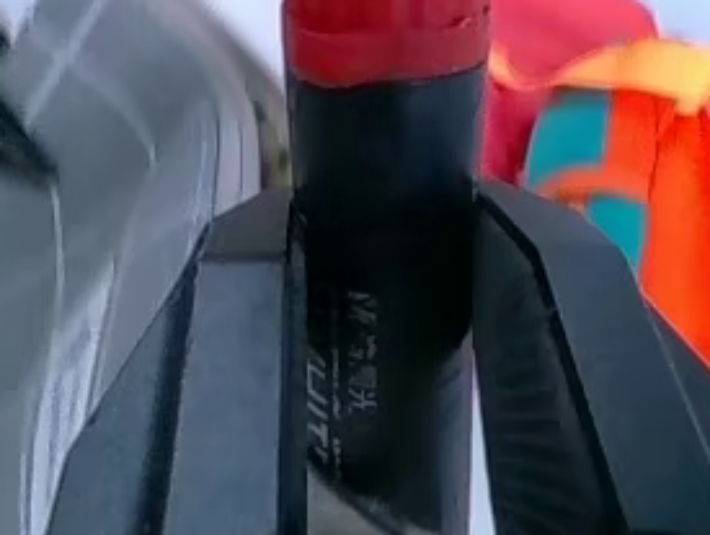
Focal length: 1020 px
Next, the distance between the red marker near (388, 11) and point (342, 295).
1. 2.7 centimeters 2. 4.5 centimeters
1
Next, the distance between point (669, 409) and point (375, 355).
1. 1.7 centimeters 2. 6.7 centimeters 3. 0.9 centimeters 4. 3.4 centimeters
4
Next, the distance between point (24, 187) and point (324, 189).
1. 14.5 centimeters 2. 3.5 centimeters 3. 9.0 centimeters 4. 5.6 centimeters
1
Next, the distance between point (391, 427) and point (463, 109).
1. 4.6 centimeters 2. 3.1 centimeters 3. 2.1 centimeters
2
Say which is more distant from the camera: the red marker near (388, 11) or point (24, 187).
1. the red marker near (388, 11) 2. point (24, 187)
2
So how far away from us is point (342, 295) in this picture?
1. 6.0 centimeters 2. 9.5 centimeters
2
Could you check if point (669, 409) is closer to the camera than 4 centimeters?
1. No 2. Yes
1
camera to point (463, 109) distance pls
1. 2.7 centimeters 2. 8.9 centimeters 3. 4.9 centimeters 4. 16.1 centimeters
2
